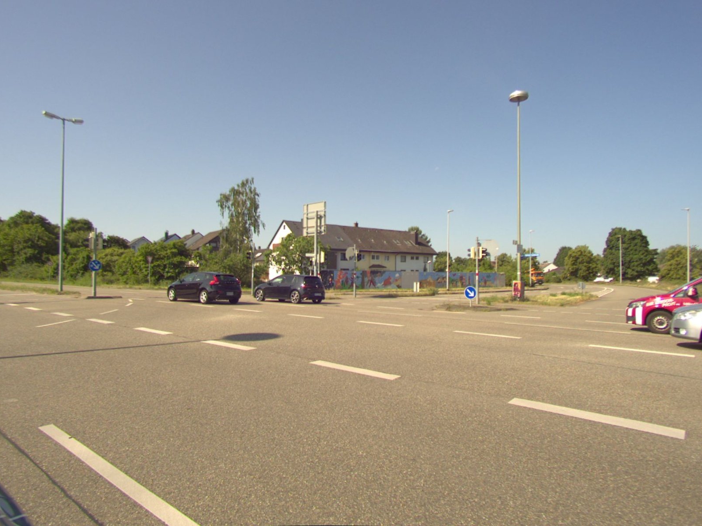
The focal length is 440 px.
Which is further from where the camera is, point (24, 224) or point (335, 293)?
point (24, 224)

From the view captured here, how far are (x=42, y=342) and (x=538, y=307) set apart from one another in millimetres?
21974

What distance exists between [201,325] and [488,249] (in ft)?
58.0

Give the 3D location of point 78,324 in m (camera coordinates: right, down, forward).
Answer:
(-7.14, 1.57, 11.11)

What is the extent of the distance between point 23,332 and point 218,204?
44.2 m

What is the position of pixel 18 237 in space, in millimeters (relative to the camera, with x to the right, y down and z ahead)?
(-56423, -4143, 71526)

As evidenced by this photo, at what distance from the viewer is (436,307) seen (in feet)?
71.1

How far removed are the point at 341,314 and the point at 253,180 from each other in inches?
1547

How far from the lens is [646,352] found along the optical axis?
8274 millimetres

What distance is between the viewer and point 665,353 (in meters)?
8.23

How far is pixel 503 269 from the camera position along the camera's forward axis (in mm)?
71473

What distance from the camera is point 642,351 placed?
828 cm

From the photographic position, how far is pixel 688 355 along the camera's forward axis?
8.00 meters

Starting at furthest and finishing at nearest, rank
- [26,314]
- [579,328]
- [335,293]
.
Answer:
[335,293] → [26,314] → [579,328]

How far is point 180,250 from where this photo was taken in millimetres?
47988

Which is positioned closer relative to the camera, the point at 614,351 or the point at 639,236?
the point at 614,351

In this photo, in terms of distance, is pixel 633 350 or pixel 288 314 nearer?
pixel 633 350

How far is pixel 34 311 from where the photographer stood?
48.8 ft

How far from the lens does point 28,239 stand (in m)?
69.9

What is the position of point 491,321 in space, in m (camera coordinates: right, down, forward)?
(4.53, 1.85, 14.48)

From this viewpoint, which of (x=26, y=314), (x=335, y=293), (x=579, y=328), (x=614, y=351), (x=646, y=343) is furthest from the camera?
(x=335, y=293)

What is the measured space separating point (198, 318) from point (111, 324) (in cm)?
236

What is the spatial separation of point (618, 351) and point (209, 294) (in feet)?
48.5
